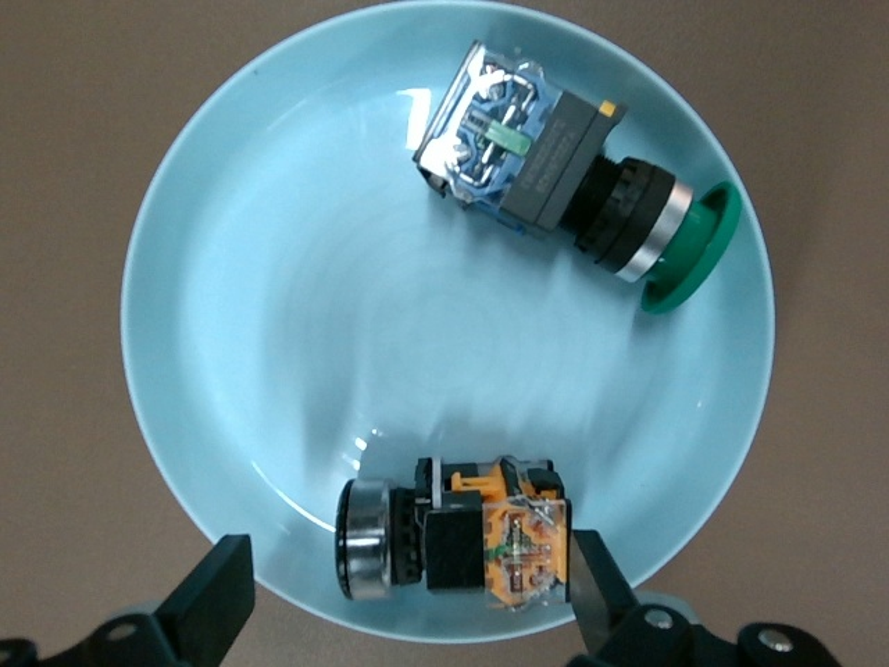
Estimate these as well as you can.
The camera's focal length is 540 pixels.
TCP to the pale blue plate at pixel x=328, y=323 along tool axis = 11 millimeters.
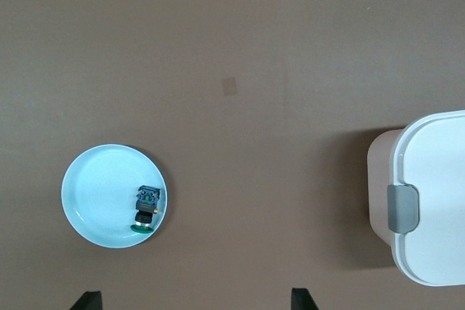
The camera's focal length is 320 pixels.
TCP to the light-blue plate at pixel x=104, y=179 along tool axis = 403 millimeters.
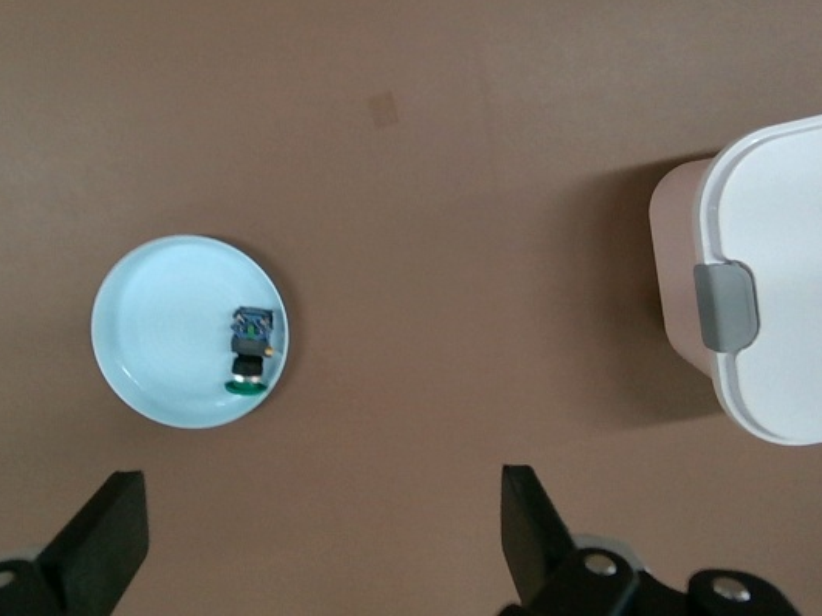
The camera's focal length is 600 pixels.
TCP to the light-blue plate at pixel x=169, y=297 along tool axis = 409 millimeters.
